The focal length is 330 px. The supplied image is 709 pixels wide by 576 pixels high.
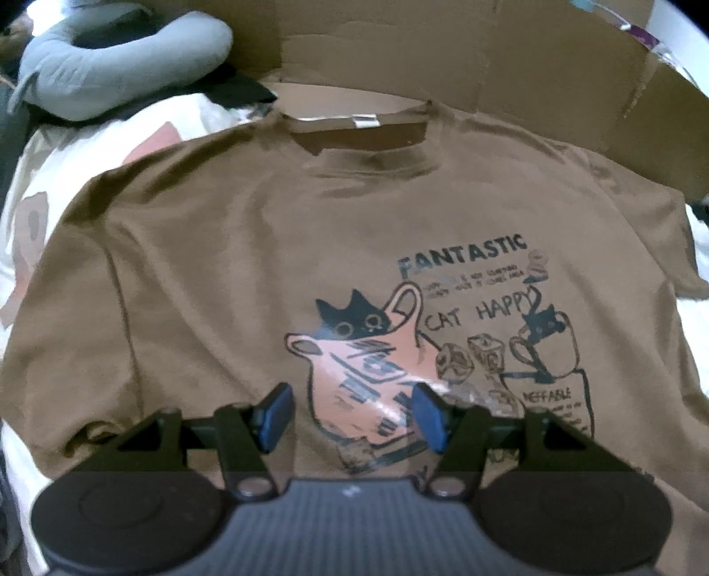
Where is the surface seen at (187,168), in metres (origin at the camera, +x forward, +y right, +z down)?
(0.243, -0.148, -0.123)

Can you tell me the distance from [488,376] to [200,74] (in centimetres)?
41.8

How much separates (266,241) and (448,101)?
13.06 inches

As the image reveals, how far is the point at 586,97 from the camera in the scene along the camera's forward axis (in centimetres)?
28.5

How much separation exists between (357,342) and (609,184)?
0.34m

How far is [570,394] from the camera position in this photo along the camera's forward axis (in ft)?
0.63

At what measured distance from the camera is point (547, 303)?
227 mm

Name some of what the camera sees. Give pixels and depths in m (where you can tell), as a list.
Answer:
- white bed cover (27, 248)
- flattened cardboard sheet (510, 58): 0.288 m
- grey neck pillow (120, 62)

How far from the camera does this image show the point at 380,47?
0.33 m

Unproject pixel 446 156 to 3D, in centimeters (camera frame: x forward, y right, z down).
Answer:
(29.3, 8.7, -15.0)

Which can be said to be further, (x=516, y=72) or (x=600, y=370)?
(x=516, y=72)

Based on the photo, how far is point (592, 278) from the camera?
0.23 meters

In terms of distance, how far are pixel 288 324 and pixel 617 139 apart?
48.7 cm

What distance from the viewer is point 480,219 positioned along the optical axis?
0.26 metres

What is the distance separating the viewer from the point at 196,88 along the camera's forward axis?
0.29 meters

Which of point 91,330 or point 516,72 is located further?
point 516,72

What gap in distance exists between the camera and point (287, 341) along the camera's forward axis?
0.658 feet

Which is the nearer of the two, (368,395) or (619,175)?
(368,395)
